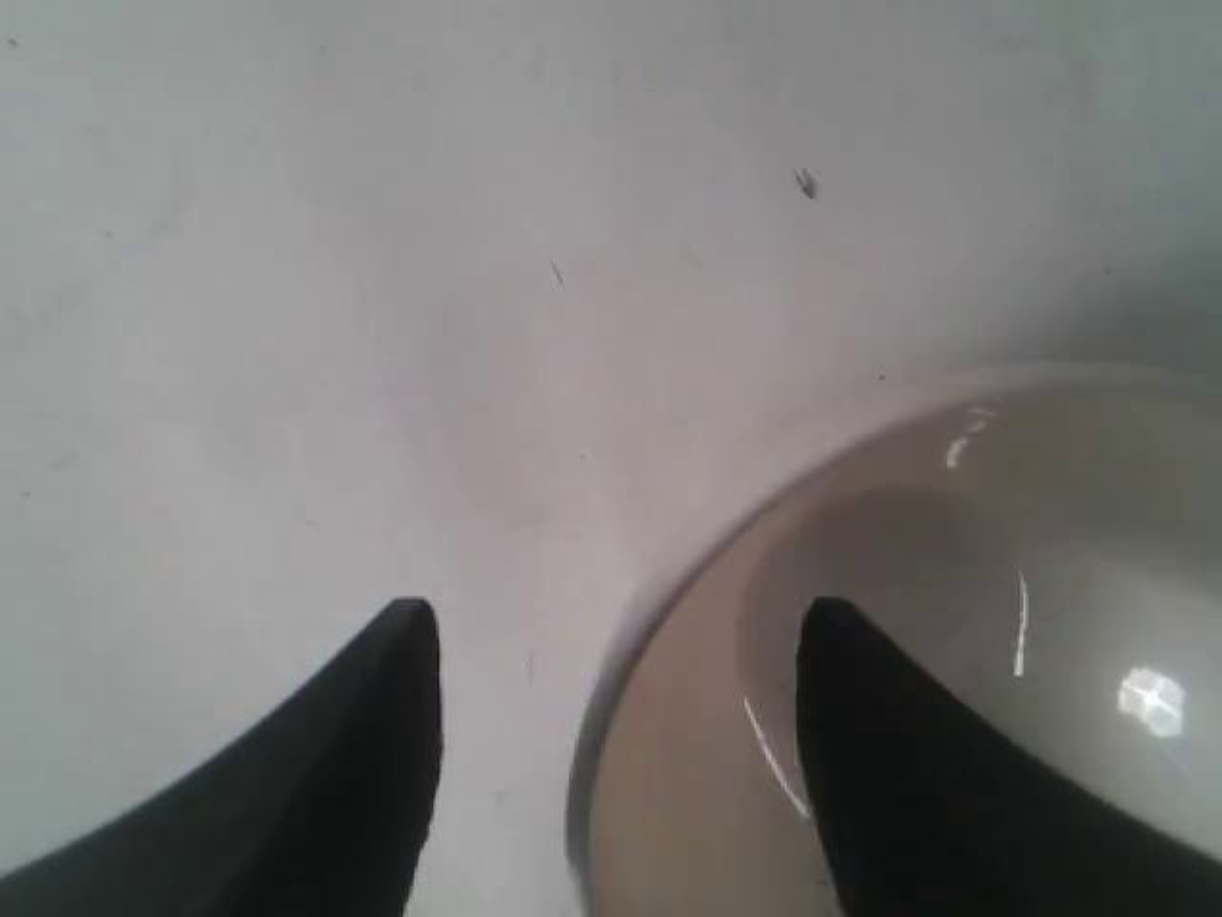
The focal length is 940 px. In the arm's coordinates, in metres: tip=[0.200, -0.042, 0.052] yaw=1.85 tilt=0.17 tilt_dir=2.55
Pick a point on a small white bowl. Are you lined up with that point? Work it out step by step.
Small white bowl: pixel (955, 574)
Spot straight below the gripper: (587, 549)
Offset right in the image ≈ 0.062 m
Offset up in the image ≈ -0.005 m
Image right, in the arm's axes = (cos(yaw), sin(yaw)) = (cos(1.85), sin(1.85)) = (-0.276, 0.961)
Image up, in the arm's axes = (-sin(yaw), cos(yaw)) = (-0.961, -0.276)
Move = offset right × image right + offset up × image up = 0.062 × (-0.276, 0.961) + (-0.005) × (-0.961, -0.276) = (-0.012, 0.061) m
New position = tip + move = (0.200, -0.042) + (-0.012, 0.061) = (0.188, 0.019) m
Length of the move = √((-0.012)² + 0.061²) = 0.062 m
Lined up (within 0.02 m)? 0.062 ≥ 0.02, so no
